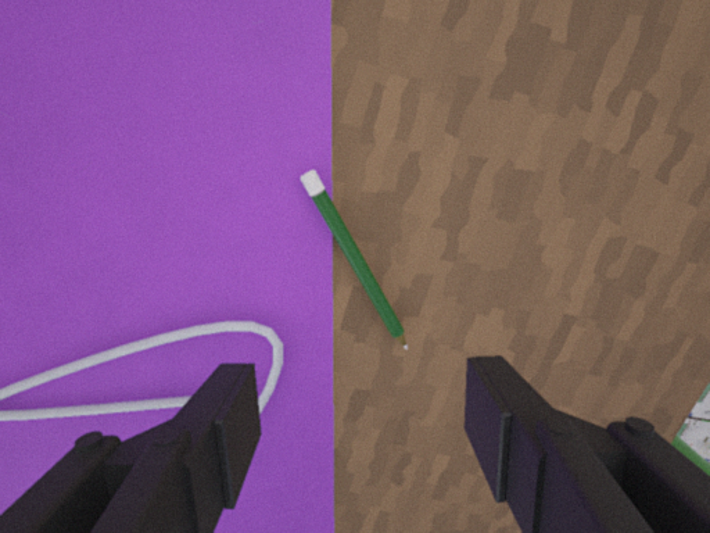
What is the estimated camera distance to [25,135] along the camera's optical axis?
0.190 m

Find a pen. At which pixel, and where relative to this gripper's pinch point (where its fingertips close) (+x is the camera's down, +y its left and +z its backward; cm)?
[352,254], offset (-4.4, 0.3, -9.9)

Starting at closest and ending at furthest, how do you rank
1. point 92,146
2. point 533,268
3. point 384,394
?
point 92,146 → point 533,268 → point 384,394

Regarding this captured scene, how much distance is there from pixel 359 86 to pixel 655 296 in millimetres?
221

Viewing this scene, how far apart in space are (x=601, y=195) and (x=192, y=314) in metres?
0.247

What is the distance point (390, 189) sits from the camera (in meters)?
0.209

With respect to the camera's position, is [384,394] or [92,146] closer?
[92,146]

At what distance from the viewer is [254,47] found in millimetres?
183

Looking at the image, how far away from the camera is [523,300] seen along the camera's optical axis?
235 mm

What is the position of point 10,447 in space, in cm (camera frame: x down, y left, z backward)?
(11.9, 22.7, -25.1)

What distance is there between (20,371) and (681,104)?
40.8 cm

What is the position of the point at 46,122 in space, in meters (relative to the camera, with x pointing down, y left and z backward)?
(-0.071, 0.153, -0.189)

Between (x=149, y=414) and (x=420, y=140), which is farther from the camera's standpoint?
(x=149, y=414)

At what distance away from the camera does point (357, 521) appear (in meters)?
0.290

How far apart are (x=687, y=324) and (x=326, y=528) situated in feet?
0.952

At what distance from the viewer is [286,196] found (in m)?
0.207

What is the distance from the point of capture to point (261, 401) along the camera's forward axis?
24.2cm

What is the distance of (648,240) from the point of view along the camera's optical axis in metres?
0.227
